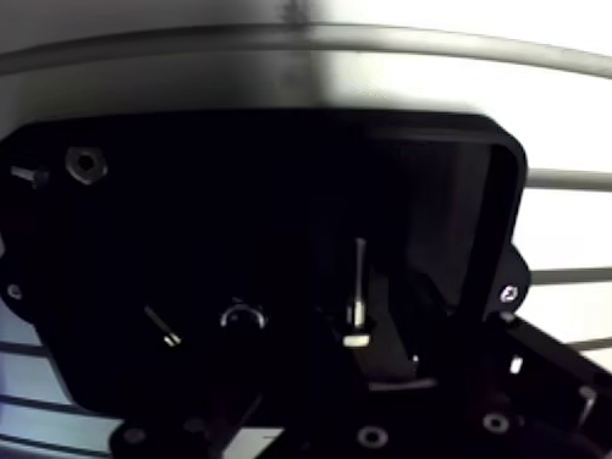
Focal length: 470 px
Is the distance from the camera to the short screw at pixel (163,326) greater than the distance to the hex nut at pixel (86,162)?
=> Yep
